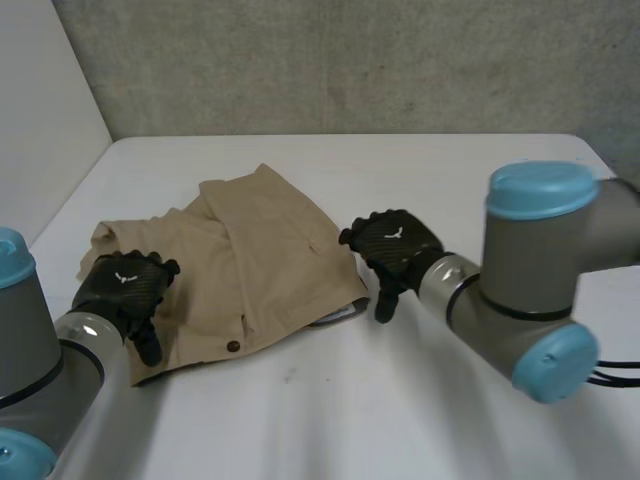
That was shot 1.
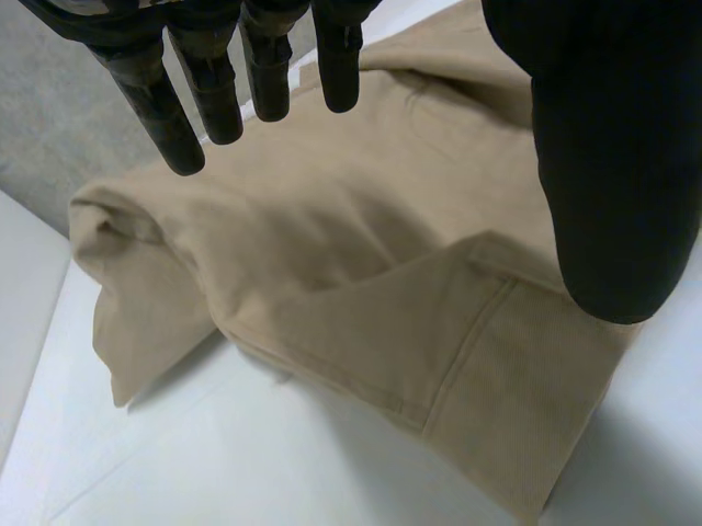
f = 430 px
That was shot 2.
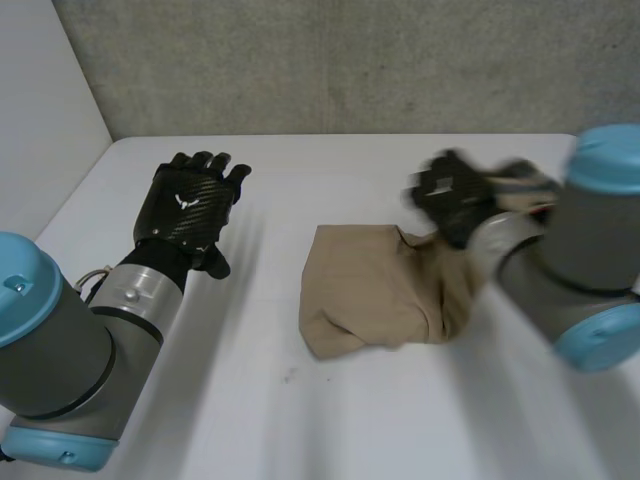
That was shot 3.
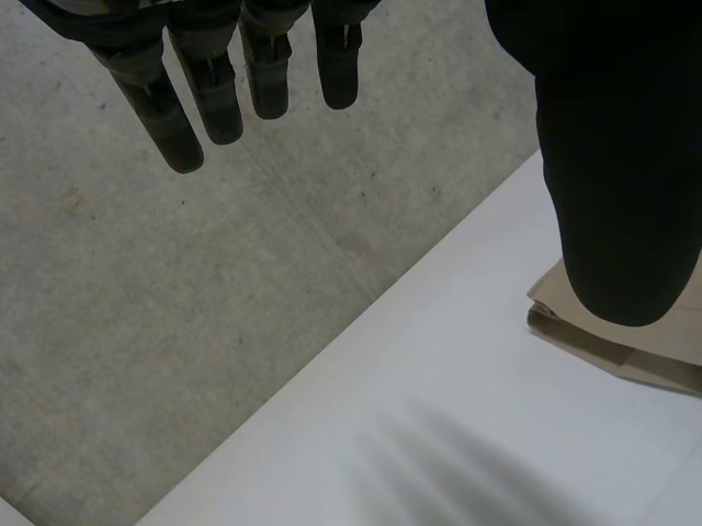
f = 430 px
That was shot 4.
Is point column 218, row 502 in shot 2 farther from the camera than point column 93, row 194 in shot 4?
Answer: no
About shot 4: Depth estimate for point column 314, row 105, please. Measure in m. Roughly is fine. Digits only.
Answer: 0.71
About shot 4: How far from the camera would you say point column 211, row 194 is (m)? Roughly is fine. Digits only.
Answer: 0.66
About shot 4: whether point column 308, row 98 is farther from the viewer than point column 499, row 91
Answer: no
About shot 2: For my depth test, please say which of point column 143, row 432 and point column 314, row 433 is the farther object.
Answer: point column 143, row 432
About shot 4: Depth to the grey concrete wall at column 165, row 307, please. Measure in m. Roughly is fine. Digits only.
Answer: 0.64
